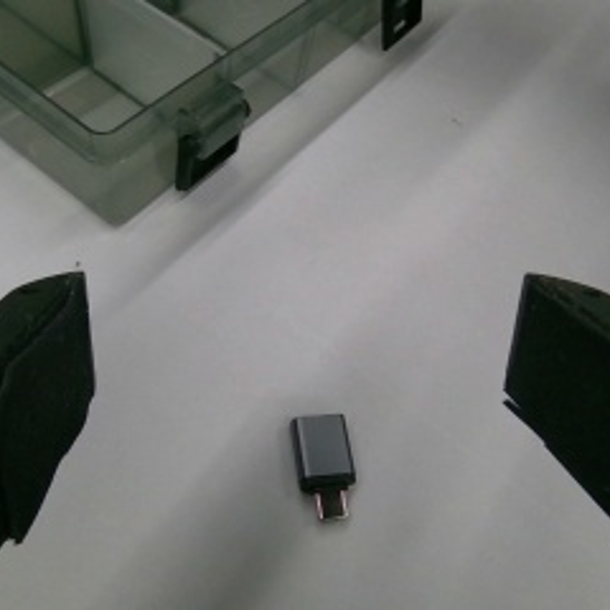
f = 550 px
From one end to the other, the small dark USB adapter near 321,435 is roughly 27 mm.
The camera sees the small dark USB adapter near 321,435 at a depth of 145 mm.
